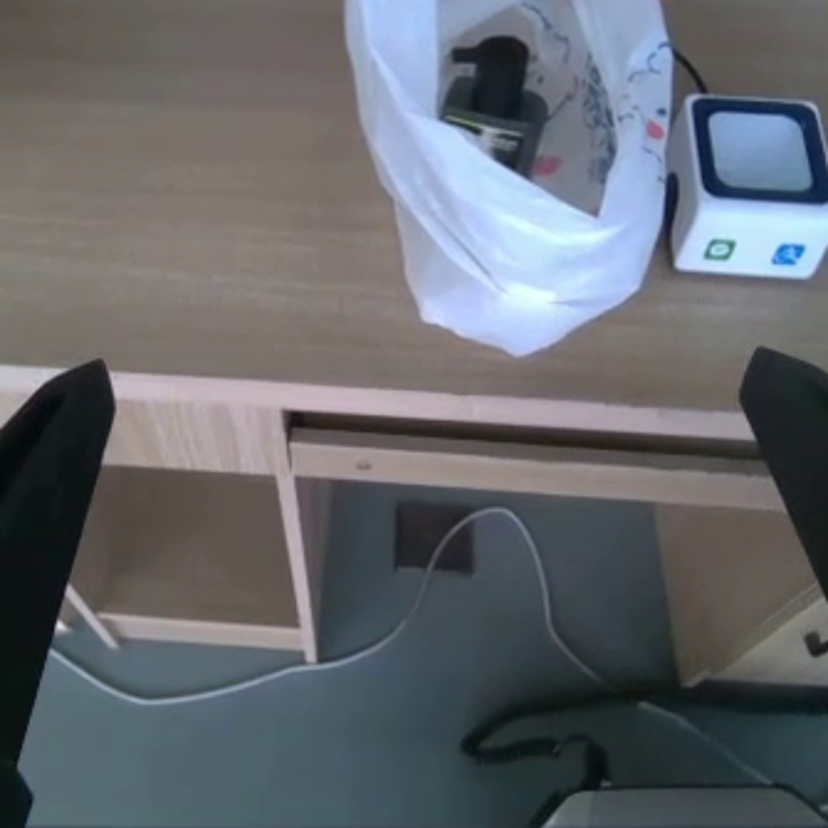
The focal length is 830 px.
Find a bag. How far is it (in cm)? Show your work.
Position in the image: (527, 263)
Edge pixels: (374, 156), (663, 156)
Size in pixels = 663 − 374 = 289 px
Actual size ≈ 15.0 cm
Distance from the camera = focal length × actual size / size in pixels = 830 × 15.0 / 289 = 43.1 cm
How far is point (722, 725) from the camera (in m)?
1.003
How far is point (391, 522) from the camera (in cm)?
115.8
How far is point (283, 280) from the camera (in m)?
0.521
